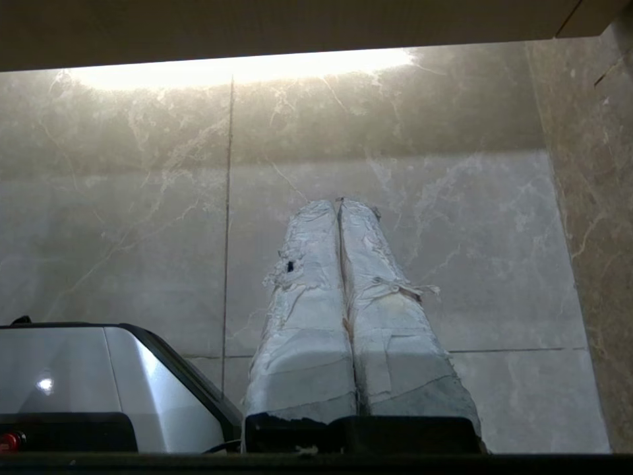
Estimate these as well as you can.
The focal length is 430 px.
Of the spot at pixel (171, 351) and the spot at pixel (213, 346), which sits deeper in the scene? spot at pixel (213, 346)
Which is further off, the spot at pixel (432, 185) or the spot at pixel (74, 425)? spot at pixel (432, 185)
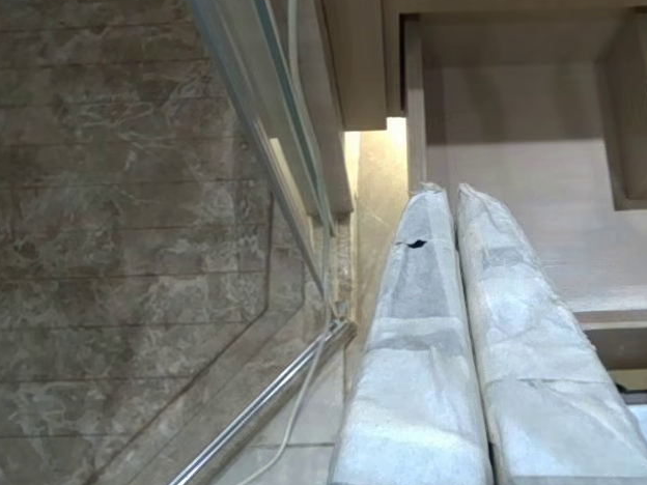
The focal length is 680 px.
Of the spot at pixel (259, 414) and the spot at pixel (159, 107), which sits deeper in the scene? spot at pixel (159, 107)
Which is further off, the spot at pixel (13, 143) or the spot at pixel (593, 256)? spot at pixel (13, 143)
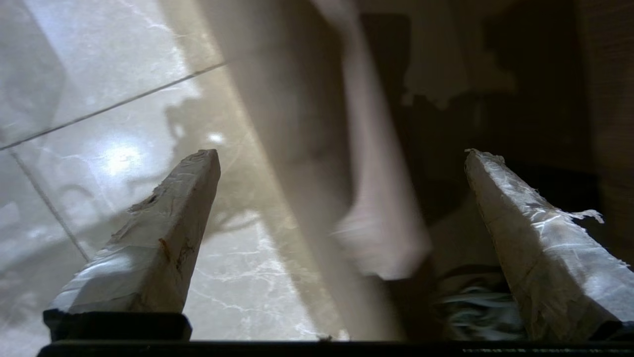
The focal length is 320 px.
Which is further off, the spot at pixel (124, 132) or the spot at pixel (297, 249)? spot at pixel (297, 249)
